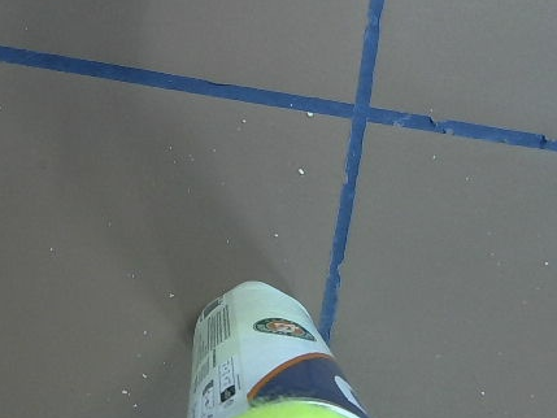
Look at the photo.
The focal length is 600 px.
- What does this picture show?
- A white object with printed labels and a bright yellow-green part is at the bottom of the view, above a grey-brown surface with crossing blue lines and small pale specks.
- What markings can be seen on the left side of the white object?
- It has a barcode, small printed text and some small dark symbols.
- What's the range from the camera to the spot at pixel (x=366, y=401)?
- 16.2 in
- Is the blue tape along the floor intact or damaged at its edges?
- Torn in places
